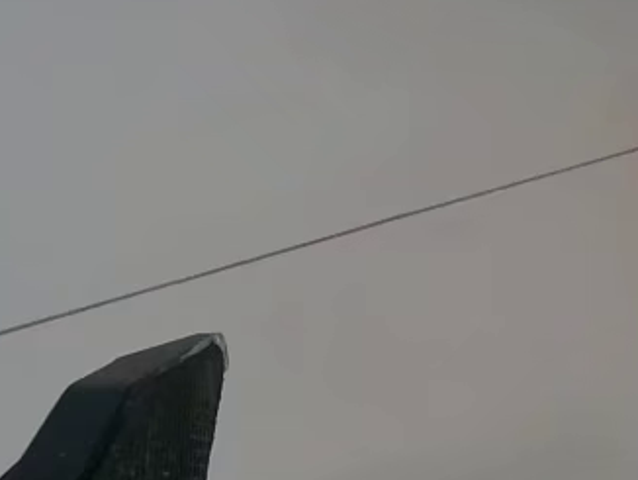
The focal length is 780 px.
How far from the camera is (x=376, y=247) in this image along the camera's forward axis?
0.21 metres

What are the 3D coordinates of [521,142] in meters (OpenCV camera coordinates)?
(0.059, -0.029, 0.221)

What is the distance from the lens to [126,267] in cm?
24.3

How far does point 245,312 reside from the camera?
0.21 m

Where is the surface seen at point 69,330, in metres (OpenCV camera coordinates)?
(-0.070, 0.026, 0.228)

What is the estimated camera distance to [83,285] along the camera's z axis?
24.3 cm

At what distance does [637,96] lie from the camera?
0.717ft

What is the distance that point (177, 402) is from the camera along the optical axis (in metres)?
0.09

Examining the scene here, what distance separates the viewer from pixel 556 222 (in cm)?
19.1

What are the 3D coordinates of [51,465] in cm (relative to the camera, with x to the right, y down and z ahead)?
(-2.3, 1.9, 6.8)

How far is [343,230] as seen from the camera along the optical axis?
0.722ft

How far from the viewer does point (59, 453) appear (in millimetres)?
69
